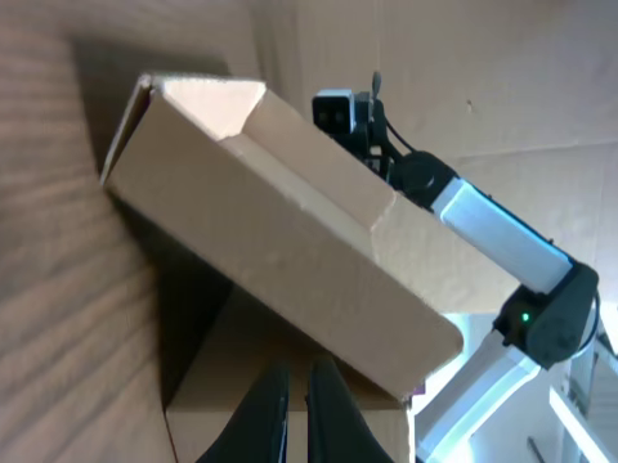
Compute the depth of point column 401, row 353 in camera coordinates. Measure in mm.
153 millimeters
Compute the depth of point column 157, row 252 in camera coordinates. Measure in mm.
181 millimeters
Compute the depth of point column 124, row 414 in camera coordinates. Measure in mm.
145 millimeters
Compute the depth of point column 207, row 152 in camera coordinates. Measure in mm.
137 millimeters
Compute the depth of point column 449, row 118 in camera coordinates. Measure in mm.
947 millimeters
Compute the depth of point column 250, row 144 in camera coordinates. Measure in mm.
308 millimeters
